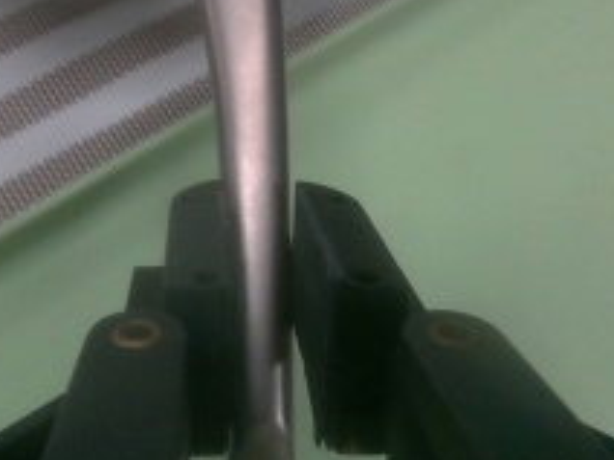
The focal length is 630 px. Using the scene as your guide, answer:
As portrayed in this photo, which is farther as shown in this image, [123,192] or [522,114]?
[522,114]

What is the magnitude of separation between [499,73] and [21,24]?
14.1 centimetres

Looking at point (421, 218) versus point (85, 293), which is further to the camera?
point (421, 218)

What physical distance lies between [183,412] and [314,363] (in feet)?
0.087

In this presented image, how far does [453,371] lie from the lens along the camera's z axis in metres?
0.068

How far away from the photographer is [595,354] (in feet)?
0.597

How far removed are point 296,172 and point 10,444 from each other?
0.394 ft

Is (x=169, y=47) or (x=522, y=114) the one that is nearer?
(x=169, y=47)

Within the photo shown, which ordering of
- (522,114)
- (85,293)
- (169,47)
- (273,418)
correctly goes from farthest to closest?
(522,114) > (169,47) > (85,293) > (273,418)

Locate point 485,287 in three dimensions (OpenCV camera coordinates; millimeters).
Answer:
(46, 15, 178)

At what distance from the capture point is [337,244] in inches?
3.23

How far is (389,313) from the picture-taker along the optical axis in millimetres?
77

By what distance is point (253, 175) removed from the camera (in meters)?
0.094

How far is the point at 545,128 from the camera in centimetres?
19.6

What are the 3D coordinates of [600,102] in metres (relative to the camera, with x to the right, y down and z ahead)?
(0.087, -0.039, 0.204)

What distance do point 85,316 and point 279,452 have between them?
7.6 centimetres

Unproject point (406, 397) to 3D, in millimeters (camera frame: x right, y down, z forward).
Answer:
(11, 19, 74)

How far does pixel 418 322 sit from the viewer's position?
0.248 feet

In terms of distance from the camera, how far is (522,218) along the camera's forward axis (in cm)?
18.6

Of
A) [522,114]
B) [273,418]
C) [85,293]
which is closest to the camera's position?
[273,418]

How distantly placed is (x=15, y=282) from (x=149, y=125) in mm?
55

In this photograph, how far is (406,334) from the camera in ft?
0.242
